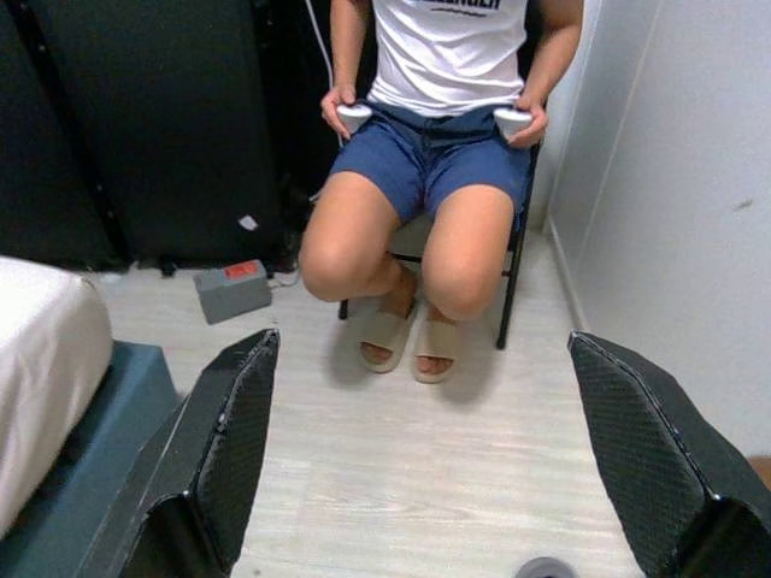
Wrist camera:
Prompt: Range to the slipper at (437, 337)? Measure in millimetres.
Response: 1130 mm

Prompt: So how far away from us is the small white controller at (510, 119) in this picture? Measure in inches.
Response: 33.8 in

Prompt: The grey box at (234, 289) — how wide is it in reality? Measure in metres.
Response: 0.170 m

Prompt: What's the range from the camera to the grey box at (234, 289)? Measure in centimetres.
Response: 122.5 cm

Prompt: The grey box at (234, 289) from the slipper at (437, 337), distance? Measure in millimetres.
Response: 522 mm

